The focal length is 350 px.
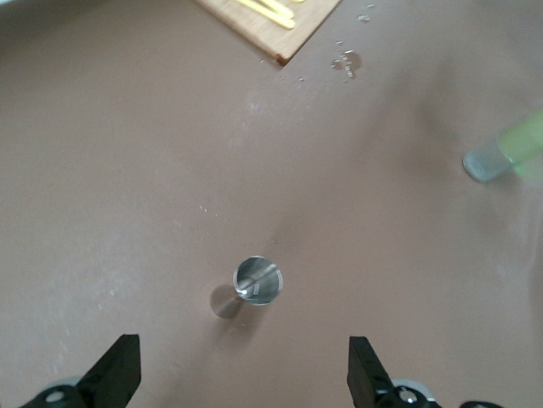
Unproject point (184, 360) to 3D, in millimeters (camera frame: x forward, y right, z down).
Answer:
(389, -97, 175)

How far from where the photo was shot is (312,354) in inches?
17.62

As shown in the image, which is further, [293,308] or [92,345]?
[293,308]

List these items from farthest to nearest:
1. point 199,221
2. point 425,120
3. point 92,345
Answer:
point 425,120
point 199,221
point 92,345

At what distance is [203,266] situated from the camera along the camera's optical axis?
0.440 meters

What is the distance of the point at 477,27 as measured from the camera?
103.2 cm

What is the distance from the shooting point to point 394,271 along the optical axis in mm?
552

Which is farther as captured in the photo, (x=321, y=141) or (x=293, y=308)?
(x=321, y=141)

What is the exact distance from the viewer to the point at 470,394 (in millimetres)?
514

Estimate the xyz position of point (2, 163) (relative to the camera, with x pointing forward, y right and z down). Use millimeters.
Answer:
(399, -309, -46)

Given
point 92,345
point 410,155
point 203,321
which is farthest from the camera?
point 410,155

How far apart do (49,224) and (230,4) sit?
1.583ft

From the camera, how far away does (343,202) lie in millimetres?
568

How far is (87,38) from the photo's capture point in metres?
0.510

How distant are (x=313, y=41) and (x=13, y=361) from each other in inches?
27.19

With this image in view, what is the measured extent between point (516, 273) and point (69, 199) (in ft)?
2.467

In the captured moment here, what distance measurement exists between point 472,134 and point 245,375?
71.0cm

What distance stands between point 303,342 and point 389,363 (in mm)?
134

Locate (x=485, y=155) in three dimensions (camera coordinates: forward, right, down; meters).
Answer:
(0.695, 0.421, -0.095)

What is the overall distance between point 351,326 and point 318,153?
27.5cm

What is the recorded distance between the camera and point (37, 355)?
34.1 centimetres

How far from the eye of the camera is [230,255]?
18.08 inches

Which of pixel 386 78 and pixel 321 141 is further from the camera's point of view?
pixel 386 78
